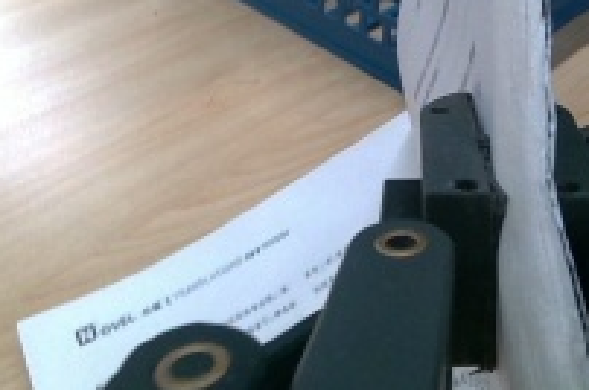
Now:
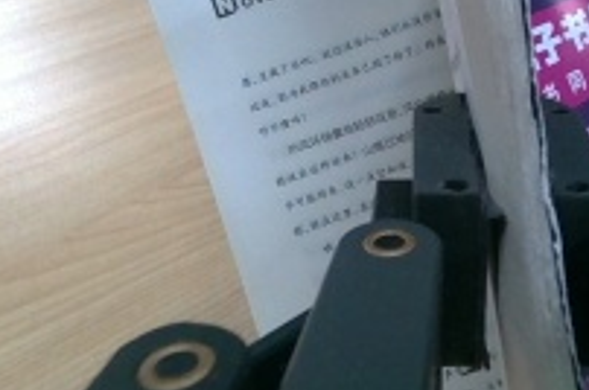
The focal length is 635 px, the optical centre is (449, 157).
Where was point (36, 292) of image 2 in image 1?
out of view
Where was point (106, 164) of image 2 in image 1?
[70, 218]
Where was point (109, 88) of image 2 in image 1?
[76, 140]
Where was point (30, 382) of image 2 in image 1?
out of view
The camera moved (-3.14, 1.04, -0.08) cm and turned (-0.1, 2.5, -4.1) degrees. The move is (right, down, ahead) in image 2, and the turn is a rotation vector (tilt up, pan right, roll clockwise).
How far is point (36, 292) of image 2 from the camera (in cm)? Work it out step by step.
Same point in image 1: out of view, so can't triangulate
Estimated depth ~ 20.9 cm
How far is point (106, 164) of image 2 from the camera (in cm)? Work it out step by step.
Same point in image 1: (70, 218)
Lens distortion: small
Without the rotation = (70, 218) rotated by (0.1, -2.5, 4.1) degrees = (28, 190)
Shift in x = 28 - 106 = -78 px
Pixels from centre = 28 - 449 = -421 px
Depth = (focal length * move right - pixels from centre * move ahead) / shift = (635 * (-3.14) - (-421) * (-0.08)) / (-78) = (-1993.9 - 33.68) / (-78) = -2027.58 / (-78) = 26.0 cm
